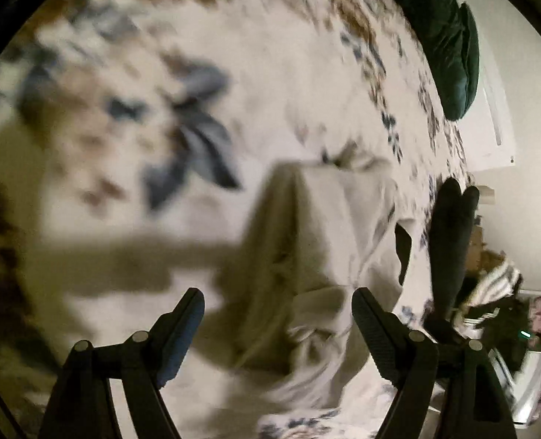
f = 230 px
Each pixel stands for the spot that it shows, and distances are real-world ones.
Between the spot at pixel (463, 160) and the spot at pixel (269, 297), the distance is 163.3 centimeters.
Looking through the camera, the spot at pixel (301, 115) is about 18.3 centimeters away.
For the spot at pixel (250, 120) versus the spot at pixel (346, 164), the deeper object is the spot at pixel (346, 164).
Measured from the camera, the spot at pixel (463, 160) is 106.1 centimeters away.
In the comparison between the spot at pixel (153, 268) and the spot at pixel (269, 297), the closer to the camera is the spot at pixel (153, 268).
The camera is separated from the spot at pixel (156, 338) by 6.8 centimeters.
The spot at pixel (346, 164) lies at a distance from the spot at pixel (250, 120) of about 10.8 centimeters.
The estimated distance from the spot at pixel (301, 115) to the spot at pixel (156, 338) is 19.1 centimeters.
